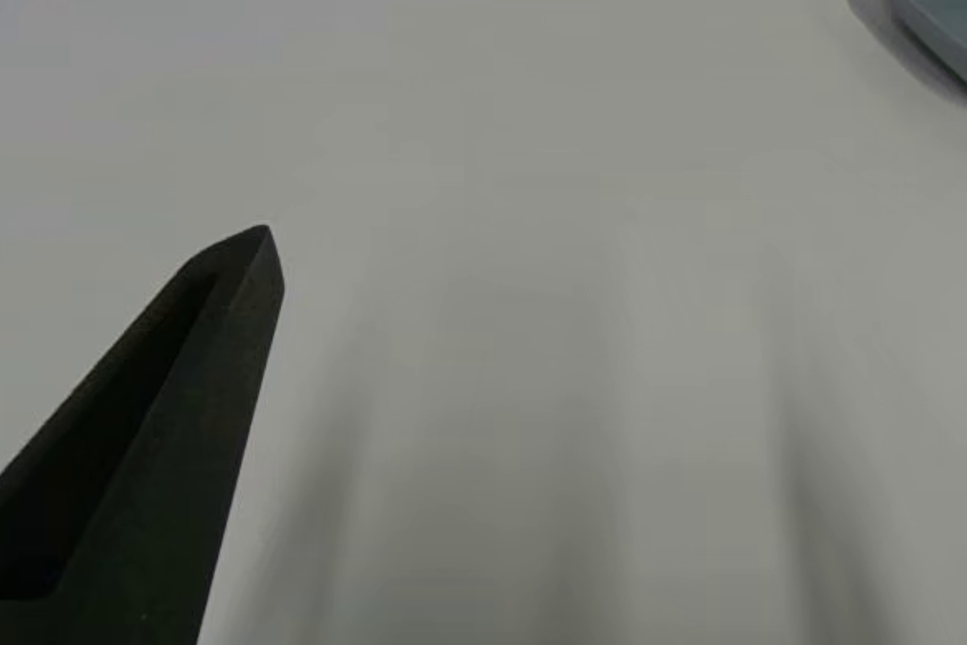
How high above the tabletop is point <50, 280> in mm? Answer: 0
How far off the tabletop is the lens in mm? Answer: 188
